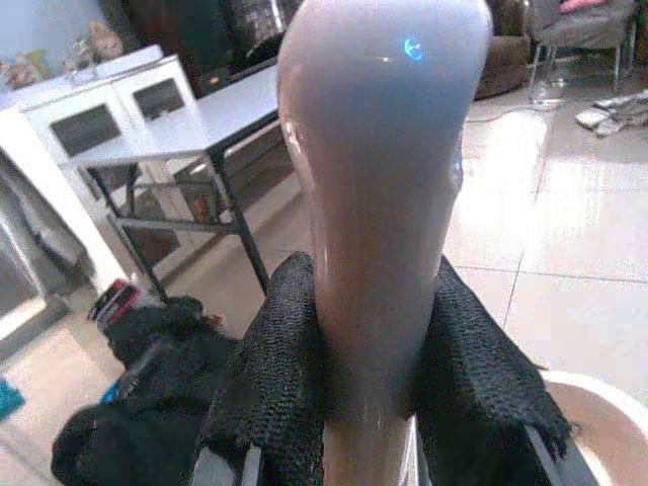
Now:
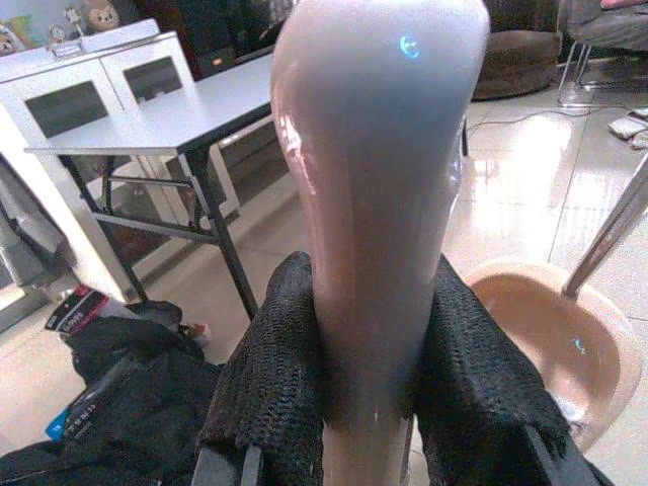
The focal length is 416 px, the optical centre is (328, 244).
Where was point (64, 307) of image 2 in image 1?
[102, 300]
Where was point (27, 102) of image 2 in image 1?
[52, 126]
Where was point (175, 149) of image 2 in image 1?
[202, 151]
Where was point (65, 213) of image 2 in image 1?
[86, 224]
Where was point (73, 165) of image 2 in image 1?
[99, 176]
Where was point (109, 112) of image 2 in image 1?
[122, 131]
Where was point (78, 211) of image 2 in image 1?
[100, 221]
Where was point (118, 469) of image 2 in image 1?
[176, 413]
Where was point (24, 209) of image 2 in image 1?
[47, 224]
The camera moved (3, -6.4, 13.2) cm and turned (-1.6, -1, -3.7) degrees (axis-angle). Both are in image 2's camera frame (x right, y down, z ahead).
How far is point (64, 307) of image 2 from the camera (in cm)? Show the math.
Same point in image 1: (102, 300)
Lens distortion: small
Without the rotation = (102, 300) rotated by (1.6, 1, 3.7) degrees = (109, 273)
Shift in x = 109 - 64 = 45 px
Pixels from centre = 109 - 328 = -219 px
Depth = (focal length · move right - pixels from centre · move ahead) / shift = (416 · 3 - (-219) · 13.2) / 45 = (1248 - (-2890.8)) / 45 = 4138.8 / 45 = 92.0 cm
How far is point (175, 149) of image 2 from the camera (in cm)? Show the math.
Same point in image 1: (202, 151)
Lens distortion: small
Without the rotation = (202, 151) rotated by (1.6, 1, 3.7) degrees = (216, 131)
Shift in x = 216 - 175 = 41 px
Pixels from centre = 216 - 328 = -112 px
Depth = (focal length · move right - pixels from centre · move ahead) / shift = (416 · 3 - (-112) · 13.2) / 41 = (1248 - (-1478.4)) / 41 = 2726.4 / 41 = 66.5 cm
